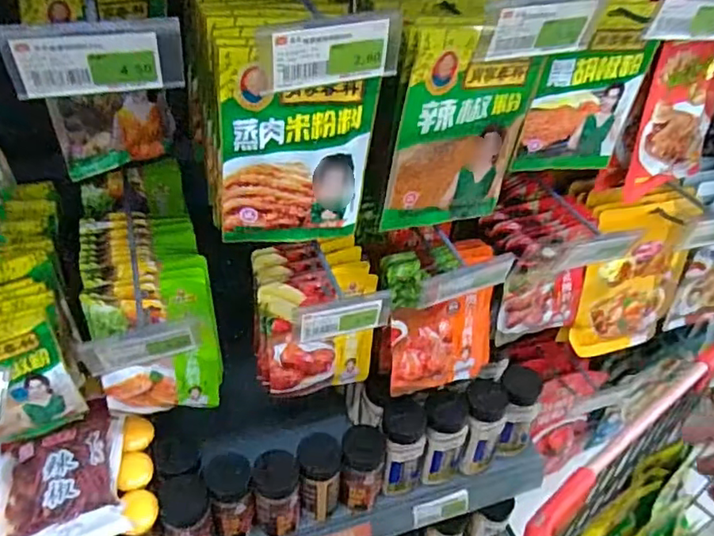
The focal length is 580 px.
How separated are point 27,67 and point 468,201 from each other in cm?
41.8

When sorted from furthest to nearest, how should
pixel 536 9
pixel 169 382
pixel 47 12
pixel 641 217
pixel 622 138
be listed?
pixel 641 217, pixel 622 138, pixel 169 382, pixel 47 12, pixel 536 9

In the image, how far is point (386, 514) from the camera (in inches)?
30.63

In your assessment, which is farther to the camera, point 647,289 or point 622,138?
point 647,289

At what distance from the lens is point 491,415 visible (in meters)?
0.762

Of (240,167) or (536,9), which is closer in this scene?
(536,9)

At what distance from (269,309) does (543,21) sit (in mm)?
361

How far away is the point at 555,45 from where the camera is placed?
1.477 ft

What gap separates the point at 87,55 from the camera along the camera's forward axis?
332mm

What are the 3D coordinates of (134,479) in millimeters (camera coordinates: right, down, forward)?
(-256, 242, 655)

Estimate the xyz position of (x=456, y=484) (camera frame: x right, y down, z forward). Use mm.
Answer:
(136, 297, 807)

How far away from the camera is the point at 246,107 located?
0.461 metres

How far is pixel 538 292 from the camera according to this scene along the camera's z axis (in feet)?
2.451

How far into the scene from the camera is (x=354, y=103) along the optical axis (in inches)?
19.11

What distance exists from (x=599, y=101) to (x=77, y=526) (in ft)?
2.262

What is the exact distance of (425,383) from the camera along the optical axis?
70.9 cm

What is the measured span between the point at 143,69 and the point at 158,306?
276mm

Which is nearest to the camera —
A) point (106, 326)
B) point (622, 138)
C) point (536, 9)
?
point (536, 9)

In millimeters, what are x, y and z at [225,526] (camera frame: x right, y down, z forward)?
(-159, 311, 695)

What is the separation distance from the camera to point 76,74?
1.115 ft

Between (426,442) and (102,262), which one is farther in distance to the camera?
(426,442)

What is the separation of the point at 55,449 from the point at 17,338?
16.5cm

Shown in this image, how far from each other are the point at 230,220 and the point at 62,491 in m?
0.353
